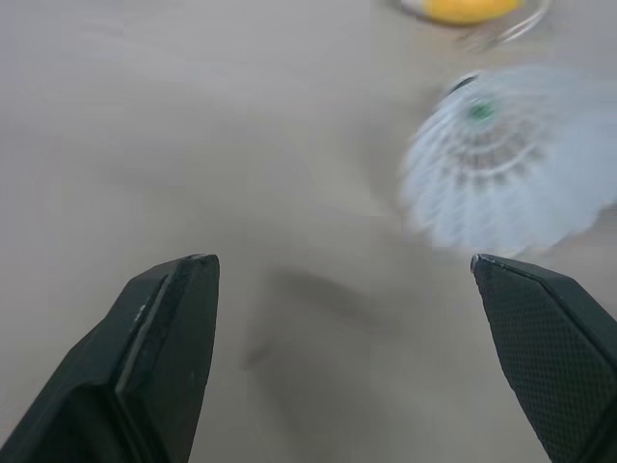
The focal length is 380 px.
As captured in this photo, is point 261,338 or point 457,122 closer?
point 261,338

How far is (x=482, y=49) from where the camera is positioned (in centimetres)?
19.4

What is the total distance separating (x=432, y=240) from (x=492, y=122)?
0.220 ft

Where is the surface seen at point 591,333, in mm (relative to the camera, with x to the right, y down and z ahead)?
(46, 17, 61)

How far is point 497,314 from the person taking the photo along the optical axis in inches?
3.51

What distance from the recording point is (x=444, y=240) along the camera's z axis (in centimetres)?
12.9

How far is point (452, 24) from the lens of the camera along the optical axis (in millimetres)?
211

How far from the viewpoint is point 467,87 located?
0.555ft

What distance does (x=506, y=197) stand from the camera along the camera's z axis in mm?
140

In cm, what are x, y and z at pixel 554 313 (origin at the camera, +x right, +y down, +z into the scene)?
(4.4, 1.5, 6.8)

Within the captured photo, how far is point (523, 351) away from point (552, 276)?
17mm

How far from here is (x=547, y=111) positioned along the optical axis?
162mm

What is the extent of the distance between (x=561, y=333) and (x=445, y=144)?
102mm

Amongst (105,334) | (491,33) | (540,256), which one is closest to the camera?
(105,334)

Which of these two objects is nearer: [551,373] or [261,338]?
[551,373]

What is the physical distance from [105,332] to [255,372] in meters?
0.039

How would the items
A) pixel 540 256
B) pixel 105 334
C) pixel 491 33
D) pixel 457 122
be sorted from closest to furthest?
pixel 105 334 → pixel 540 256 → pixel 457 122 → pixel 491 33

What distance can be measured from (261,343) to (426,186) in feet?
0.281

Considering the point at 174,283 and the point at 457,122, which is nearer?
the point at 174,283

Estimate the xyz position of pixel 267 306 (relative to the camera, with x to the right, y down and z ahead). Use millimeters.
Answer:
(-12, 21, 105)

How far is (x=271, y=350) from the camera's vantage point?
9.4cm

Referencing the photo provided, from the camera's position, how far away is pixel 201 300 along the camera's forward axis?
8.1 cm
